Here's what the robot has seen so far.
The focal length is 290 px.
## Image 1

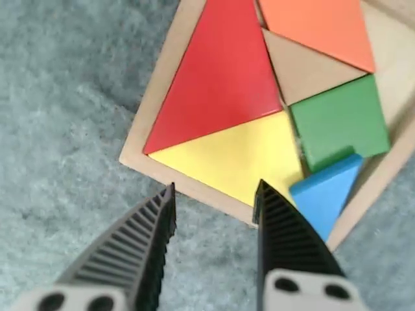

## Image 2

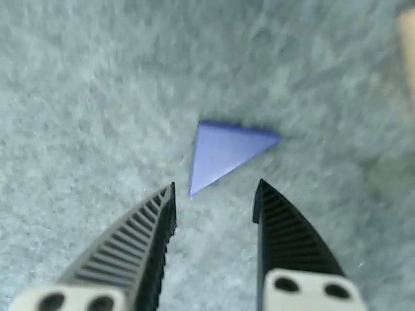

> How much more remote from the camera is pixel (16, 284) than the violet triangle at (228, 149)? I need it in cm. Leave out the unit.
4.7
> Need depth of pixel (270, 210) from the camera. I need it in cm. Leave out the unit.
10.5
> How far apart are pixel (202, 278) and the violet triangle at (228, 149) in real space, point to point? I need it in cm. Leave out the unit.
10.0
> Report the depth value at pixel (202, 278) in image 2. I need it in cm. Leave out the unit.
20.6
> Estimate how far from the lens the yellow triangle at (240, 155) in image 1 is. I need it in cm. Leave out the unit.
13.7
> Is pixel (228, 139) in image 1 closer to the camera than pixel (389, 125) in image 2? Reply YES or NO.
YES.
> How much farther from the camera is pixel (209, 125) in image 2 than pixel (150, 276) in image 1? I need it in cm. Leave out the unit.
7.7
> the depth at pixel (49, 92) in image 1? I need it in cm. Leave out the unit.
13.6
